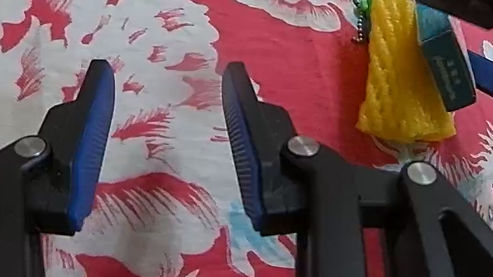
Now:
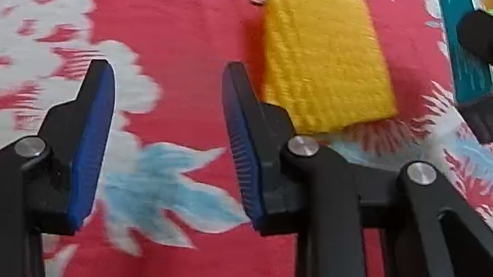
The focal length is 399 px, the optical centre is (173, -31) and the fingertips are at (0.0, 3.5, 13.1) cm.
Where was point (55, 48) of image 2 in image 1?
[184, 76]
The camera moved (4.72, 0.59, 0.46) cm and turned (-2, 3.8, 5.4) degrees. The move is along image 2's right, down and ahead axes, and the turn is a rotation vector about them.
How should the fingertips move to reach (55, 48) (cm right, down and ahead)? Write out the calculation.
In image 1: (184, 76)
Lens distortion: small
Corrected for the turn = (184, 76) rotated by (2, -3.8, -5.4) degrees = (167, 61)
Disparity in x = 167 - 55 = 112 px
Pixels from centre = 167 - 173 = -6 px
Depth = (focal length * move right - pixels from centre * move ahead) / disparity = (399 * 4.72 - (-6) * 0.46) / 112 = (1883.28 - (-2.76)) / 112 = 1886.04 / 112 = 16.8 cm
Right of the camera: about -5.2 cm
Down from the camera: about 3.4 cm
From the fingertips = (right, down, depth) - fingertips = (-5.2, 3.4, 16.8) - (0.0, 3.5, 13.1) = (-5.2, -0.1, 3.7) cm
If I closed now, would that point be between the fingertips? no
